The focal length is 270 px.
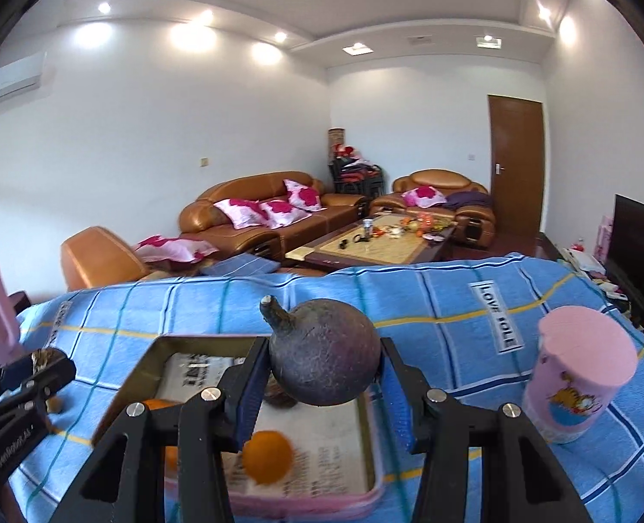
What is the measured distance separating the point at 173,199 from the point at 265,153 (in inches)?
52.85

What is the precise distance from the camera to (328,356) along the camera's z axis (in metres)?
0.090

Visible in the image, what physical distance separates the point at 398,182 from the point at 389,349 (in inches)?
147.41

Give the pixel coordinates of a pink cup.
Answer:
(581, 375)

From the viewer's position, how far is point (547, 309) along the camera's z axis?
0.746ft

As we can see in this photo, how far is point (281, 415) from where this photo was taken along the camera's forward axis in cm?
19.0

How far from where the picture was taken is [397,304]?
0.259 metres

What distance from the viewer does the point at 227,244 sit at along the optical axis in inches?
71.40

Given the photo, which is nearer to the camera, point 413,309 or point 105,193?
point 413,309

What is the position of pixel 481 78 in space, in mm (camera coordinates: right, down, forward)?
(2325, -2740, 2653)

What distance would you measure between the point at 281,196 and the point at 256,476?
2925mm

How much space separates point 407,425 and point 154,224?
2544mm

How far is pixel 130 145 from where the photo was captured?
168.7cm

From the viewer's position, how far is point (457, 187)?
3043 millimetres

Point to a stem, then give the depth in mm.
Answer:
(278,316), 95 mm

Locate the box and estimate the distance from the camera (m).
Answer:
(155, 353), 0.212 m

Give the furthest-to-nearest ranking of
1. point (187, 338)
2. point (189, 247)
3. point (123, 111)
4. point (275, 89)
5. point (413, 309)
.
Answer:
point (275, 89)
point (123, 111)
point (189, 247)
point (413, 309)
point (187, 338)

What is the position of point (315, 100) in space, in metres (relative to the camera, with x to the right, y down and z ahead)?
(-0.095, -2.599, 3.683)

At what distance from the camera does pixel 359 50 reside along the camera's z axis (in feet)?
9.971

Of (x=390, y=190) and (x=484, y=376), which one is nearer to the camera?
(x=484, y=376)

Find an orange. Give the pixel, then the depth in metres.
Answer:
(269, 456), 0.130 metres
